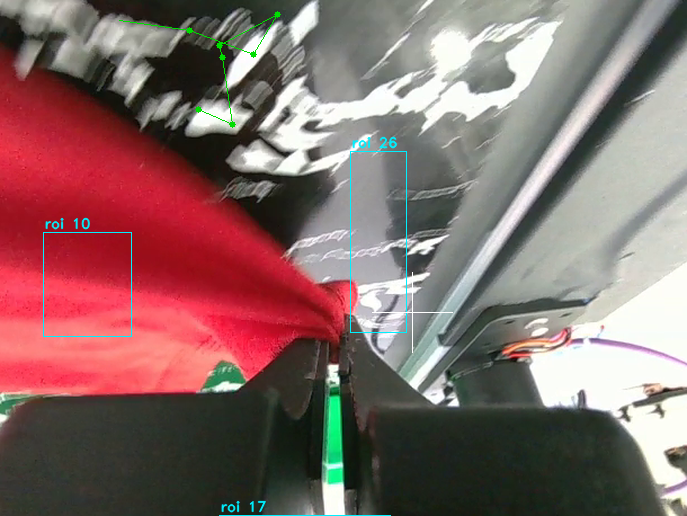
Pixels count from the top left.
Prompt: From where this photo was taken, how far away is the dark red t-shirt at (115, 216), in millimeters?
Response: 137 mm

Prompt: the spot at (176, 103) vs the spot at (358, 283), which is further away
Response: the spot at (358, 283)

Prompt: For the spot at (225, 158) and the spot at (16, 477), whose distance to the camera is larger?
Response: the spot at (225, 158)

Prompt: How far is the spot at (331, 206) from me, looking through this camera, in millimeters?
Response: 163 mm

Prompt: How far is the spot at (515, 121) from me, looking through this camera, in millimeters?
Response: 140 mm

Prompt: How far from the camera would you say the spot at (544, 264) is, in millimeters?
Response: 231 mm

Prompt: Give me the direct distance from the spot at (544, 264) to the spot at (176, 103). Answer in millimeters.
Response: 194 mm

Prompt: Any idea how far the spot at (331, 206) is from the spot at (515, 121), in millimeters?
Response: 68 mm

